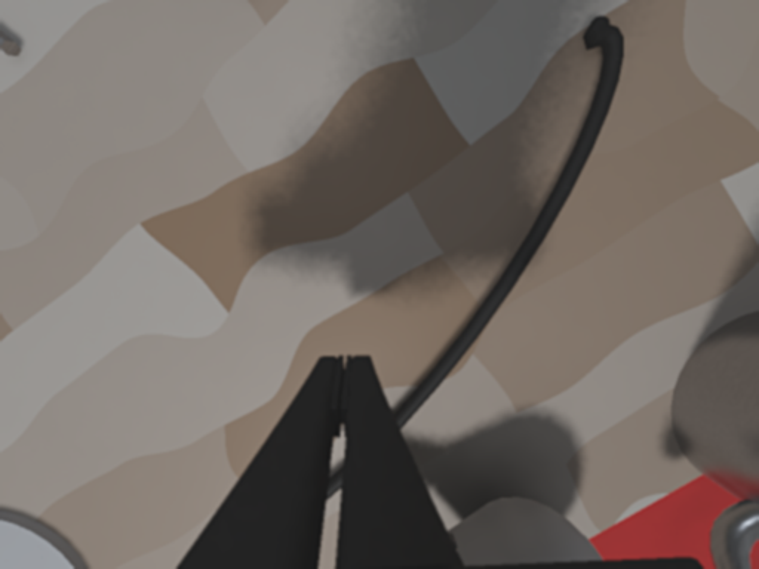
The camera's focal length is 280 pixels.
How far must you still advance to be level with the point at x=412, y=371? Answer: That'd be 2.6 cm.
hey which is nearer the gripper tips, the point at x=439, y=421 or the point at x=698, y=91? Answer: Closer one's the point at x=439, y=421.
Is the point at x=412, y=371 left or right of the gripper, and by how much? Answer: 2.7 cm to the right or so.
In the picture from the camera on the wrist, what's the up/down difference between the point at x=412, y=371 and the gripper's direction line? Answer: Should be 2.7 cm down.
